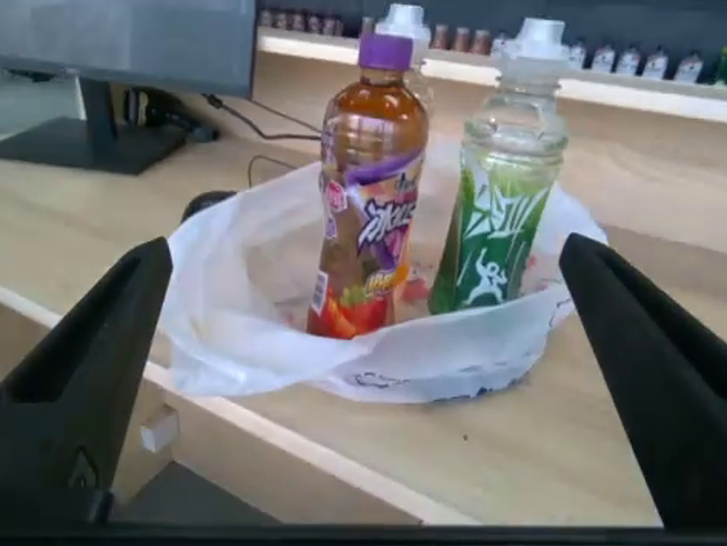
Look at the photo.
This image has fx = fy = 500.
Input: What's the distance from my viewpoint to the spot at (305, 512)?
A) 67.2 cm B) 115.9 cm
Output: B)
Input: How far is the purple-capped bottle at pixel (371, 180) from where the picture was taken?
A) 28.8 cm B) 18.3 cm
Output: A)
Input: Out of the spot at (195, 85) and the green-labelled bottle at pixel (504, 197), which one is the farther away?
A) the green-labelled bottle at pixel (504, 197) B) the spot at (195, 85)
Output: B)
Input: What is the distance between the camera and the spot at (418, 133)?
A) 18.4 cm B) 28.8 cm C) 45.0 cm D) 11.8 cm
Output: B)
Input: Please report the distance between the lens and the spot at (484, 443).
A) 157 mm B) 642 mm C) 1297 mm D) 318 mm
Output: D)
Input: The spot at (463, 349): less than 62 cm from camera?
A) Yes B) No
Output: A)
